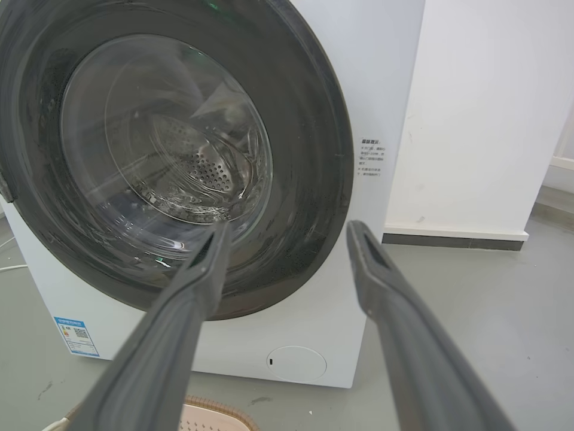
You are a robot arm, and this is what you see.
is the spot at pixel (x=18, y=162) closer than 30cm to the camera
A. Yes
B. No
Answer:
B
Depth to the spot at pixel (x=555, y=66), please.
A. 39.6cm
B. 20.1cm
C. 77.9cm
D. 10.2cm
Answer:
C
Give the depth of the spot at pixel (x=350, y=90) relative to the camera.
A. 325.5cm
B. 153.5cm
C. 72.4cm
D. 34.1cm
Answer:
D
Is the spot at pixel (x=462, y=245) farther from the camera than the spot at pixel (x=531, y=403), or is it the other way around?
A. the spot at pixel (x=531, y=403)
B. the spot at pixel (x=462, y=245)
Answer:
B
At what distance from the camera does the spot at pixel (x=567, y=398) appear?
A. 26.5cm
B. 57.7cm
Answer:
B
